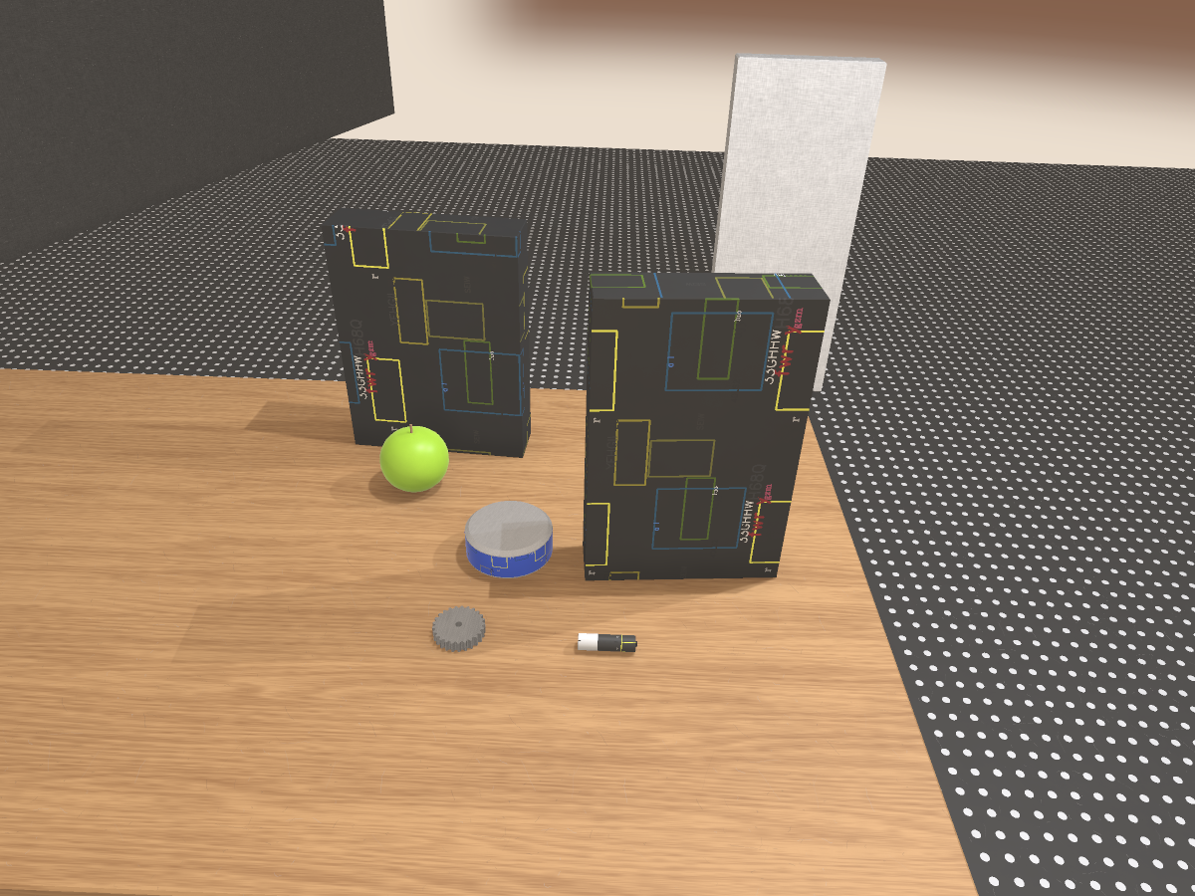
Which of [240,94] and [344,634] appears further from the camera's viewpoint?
[240,94]

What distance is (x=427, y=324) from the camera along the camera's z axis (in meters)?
0.889

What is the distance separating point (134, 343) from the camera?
9.106 ft

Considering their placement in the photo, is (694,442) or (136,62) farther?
(136,62)

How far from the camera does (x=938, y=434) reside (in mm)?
2443

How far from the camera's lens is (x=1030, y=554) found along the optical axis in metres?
2.004

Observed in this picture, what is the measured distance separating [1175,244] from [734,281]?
165.53 inches

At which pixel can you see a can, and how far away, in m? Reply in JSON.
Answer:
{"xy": [509, 539], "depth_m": 0.796}

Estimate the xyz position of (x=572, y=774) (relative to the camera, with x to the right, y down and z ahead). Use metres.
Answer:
(-0.019, 0.243, 0.626)

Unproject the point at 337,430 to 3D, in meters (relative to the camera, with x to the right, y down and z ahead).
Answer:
(-0.313, -0.021, 1.010)

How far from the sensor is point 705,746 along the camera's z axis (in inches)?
25.59

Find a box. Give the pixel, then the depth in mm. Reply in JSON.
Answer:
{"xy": [433, 326], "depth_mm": 889}

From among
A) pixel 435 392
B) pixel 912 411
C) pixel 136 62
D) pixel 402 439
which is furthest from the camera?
pixel 136 62

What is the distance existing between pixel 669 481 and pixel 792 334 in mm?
168

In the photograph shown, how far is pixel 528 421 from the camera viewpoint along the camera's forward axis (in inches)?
38.95

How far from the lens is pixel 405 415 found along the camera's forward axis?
956mm

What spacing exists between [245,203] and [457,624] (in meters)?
3.861

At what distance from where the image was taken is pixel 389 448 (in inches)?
34.57

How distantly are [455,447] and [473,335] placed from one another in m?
0.149
